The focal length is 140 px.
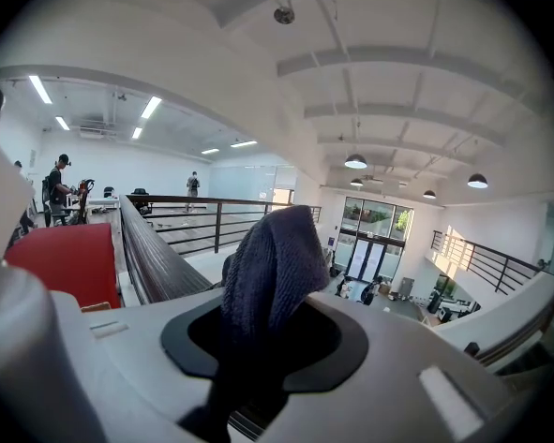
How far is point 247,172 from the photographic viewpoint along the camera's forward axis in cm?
559.9

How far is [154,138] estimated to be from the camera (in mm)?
4072

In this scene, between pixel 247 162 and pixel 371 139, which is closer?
pixel 371 139

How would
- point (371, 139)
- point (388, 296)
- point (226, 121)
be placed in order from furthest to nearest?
point (388, 296) > point (371, 139) > point (226, 121)

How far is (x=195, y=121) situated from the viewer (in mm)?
3808

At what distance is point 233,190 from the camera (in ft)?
19.636

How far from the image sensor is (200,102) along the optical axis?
46.91 inches

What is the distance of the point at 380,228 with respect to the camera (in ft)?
19.415

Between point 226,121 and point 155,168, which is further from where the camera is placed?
point 155,168

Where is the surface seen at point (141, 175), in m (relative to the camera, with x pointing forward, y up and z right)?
(4.289, 1.944, -5.588)

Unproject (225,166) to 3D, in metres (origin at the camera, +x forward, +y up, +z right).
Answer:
(6.193, 2.617, -2.398)

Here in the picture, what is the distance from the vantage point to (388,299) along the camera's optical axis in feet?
16.756

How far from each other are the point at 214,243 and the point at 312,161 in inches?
161.52

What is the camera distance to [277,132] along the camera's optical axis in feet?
8.492

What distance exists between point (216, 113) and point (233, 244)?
6.678 ft

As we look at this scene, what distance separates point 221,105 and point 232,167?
4855 mm

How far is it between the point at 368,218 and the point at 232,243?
20.917 ft
